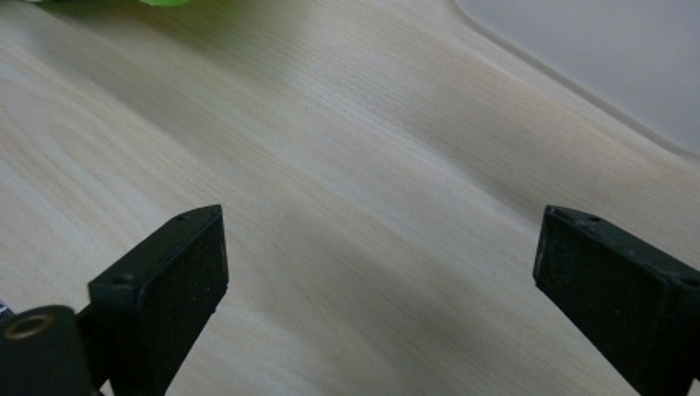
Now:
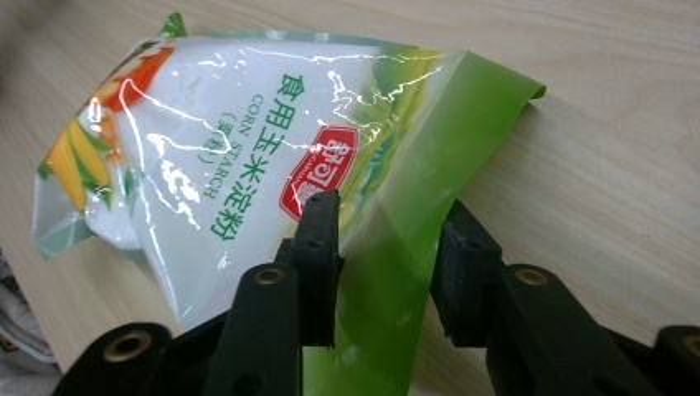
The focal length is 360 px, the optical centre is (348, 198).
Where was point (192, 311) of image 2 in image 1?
out of view
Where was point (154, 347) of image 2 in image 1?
on the gripper
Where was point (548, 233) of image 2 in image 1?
out of view
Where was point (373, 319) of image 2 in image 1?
out of view
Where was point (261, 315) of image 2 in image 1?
on the gripper
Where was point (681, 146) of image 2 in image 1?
out of view
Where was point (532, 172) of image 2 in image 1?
out of view
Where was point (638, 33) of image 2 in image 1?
out of view
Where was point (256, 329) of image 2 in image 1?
on the gripper
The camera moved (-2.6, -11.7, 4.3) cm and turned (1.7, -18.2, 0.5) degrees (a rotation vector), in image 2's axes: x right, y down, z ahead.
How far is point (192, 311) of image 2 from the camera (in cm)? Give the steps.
In image 1: out of view, so can't triangulate
Depth by eye ≈ 10.7 cm
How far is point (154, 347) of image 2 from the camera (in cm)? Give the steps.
In image 1: it moves with the camera, so can't triangulate
Depth by eye ≈ 5.7 cm
